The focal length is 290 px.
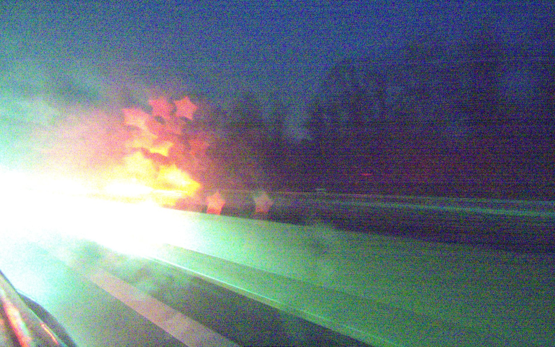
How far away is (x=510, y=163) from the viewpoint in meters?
32.2

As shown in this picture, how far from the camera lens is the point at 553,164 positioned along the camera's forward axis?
2985cm

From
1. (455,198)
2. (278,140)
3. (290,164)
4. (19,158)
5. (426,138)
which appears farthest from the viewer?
(278,140)

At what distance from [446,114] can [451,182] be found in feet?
50.9

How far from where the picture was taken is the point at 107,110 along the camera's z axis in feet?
5.16

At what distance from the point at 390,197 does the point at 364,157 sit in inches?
520

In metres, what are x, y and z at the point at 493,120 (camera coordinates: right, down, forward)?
(25.99, -5.93, 34.05)

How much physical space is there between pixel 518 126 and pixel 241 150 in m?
40.7

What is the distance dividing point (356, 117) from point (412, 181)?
85.7 feet

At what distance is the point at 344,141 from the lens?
134 feet

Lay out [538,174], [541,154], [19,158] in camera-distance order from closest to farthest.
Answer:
[19,158], [538,174], [541,154]

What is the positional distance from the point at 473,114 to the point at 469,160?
85.2 feet

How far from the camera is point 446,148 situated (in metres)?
47.7

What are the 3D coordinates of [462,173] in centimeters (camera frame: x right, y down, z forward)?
(2245, 8, 3414)

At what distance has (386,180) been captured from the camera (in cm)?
3826

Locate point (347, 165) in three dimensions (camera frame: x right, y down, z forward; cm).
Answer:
(1066, -101, 4117)

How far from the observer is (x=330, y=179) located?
4306 cm

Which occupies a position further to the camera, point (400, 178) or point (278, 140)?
point (278, 140)

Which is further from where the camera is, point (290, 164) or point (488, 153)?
point (290, 164)

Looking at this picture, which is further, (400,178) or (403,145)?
(403,145)

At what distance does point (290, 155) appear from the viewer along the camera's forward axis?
45066 millimetres

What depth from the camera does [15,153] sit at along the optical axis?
3.88 m

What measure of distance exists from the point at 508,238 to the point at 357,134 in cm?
6053
